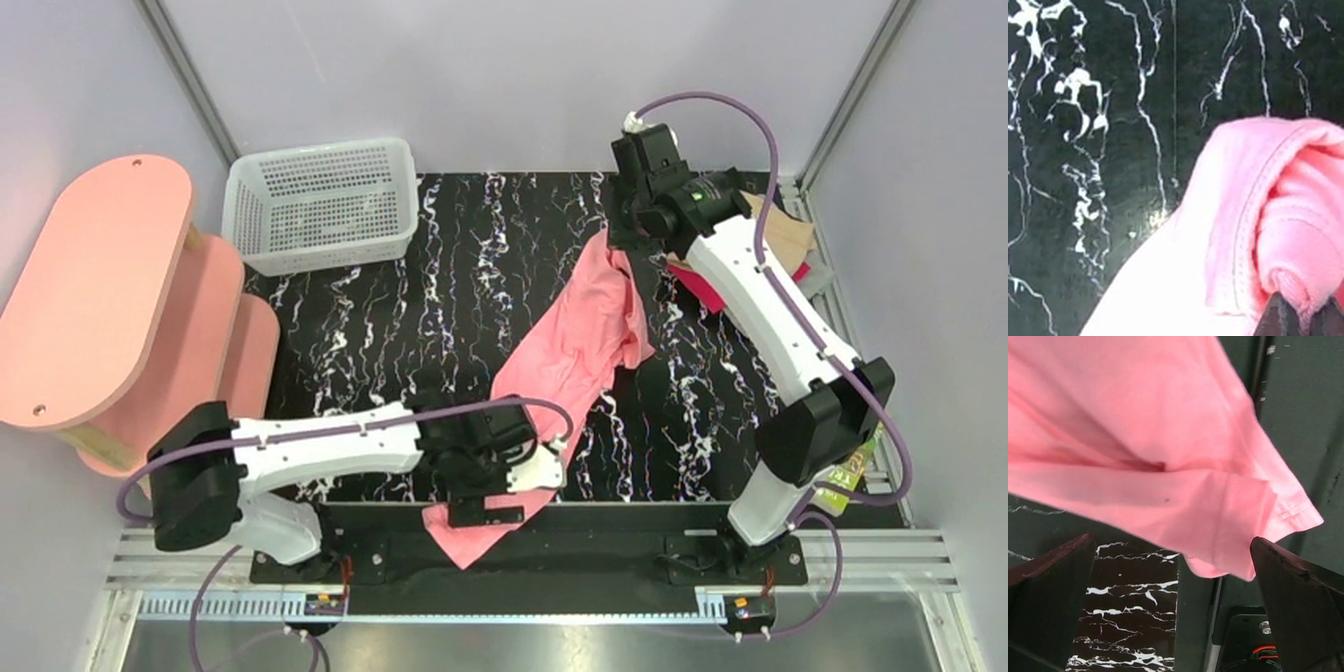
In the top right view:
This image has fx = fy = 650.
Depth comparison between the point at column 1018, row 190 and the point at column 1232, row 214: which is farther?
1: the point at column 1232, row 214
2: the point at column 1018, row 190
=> 2
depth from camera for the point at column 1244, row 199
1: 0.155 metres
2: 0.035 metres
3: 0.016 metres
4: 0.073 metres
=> 1
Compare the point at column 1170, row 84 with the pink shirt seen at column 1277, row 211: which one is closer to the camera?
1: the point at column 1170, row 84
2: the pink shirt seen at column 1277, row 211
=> 2
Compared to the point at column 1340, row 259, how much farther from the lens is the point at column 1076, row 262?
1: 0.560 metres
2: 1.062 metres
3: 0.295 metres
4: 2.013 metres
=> 3
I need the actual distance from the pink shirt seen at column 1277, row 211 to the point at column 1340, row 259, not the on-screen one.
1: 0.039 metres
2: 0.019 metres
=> 2
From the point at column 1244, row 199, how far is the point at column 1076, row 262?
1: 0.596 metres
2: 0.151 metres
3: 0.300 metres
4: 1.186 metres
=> 3
